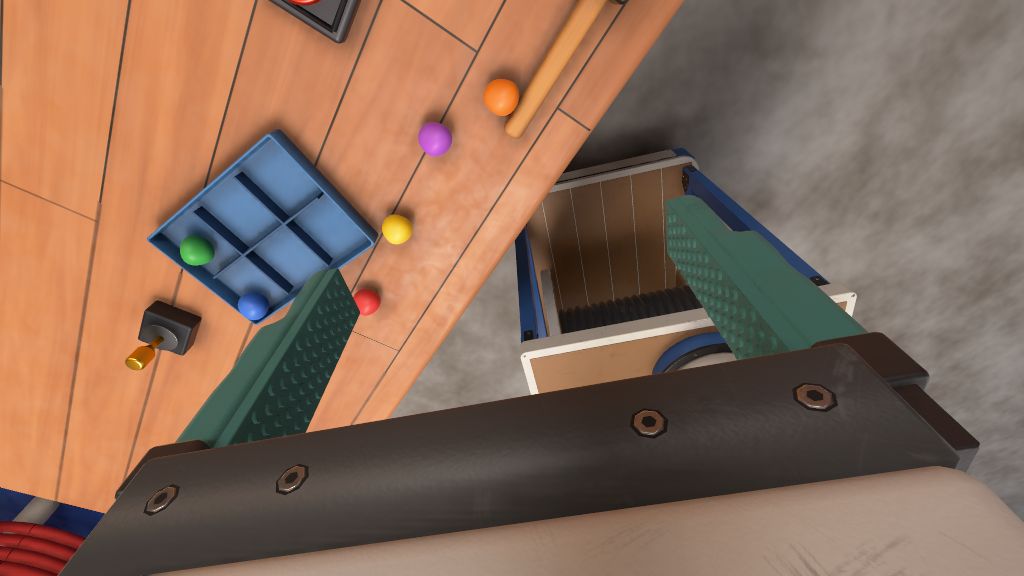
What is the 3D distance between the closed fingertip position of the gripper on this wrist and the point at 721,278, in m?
0.071

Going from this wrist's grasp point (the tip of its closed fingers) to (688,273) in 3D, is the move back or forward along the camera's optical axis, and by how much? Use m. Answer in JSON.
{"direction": "back", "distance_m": 0.021}

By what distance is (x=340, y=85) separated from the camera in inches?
18.29

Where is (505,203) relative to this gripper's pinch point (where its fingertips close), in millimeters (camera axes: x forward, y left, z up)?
(388, 5, 93)

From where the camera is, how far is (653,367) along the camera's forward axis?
73.5 cm

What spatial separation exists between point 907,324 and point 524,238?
1.719m

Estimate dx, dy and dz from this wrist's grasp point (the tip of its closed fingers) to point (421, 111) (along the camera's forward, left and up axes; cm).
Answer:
(32.8, 9.5, 18.2)

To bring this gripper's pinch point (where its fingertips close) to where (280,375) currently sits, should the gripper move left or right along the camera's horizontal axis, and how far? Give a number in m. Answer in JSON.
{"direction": "left", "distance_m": 0.055}

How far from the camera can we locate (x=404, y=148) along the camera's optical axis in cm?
50.2

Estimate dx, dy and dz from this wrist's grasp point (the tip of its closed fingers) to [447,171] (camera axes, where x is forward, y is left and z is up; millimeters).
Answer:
(365, 72, 126)

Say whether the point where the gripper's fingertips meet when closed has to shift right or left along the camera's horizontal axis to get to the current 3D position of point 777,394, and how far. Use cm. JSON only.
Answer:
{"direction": "right", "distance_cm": 3.8}

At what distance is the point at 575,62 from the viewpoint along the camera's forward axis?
458 mm

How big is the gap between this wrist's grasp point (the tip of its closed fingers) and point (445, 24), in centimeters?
38.4

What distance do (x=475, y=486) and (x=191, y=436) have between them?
75 mm

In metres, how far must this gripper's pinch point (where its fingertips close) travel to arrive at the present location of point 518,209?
0.403

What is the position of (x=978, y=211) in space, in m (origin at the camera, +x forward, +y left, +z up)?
(1.512, -1.592, 0.261)

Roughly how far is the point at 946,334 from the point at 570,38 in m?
2.249

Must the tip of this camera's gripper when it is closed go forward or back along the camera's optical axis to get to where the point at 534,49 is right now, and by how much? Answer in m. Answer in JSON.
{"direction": "forward", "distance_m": 0.298}

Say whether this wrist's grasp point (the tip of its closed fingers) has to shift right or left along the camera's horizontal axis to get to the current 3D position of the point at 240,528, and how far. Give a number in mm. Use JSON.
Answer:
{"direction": "left", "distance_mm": 32}

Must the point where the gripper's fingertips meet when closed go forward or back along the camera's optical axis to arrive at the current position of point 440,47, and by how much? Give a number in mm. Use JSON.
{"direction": "forward", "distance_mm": 295}
